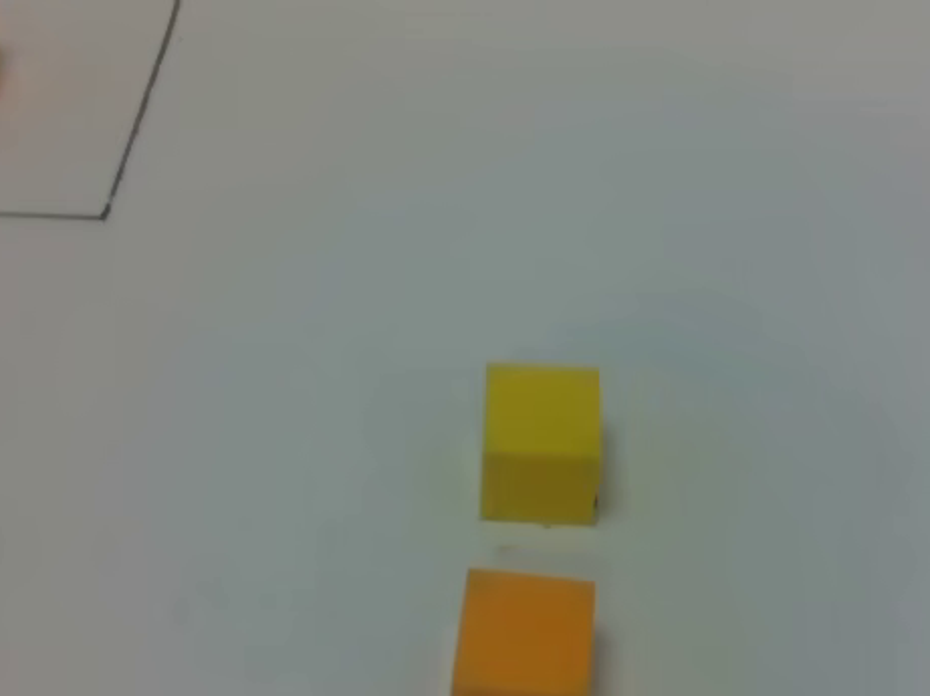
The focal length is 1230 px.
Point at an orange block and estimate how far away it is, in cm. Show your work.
Position in the image: (525, 658)
Edges: (456, 654), (592, 668)
Size in pixels = √((592 − 456)² + (668 − 654)²) = 137 px
Actual size ≈ 4.1 cm
Distance from the camera = focal length × actual size / size in pixels = 1230 × 4.1 / 137 = 36.8 cm
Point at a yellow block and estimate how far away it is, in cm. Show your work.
Position in the image: (539, 442)
Edges: (540, 523), (546, 365)
Size in pixels = √((546 − 540)² + (523 − 365)²) = 158 px
Actual size ≈ 5.6 cm
Distance from the camera = focal length × actual size / size in pixels = 1230 × 5.6 / 158 = 43.6 cm
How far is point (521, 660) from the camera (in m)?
0.363
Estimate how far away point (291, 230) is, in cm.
53.3
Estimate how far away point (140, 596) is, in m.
0.415
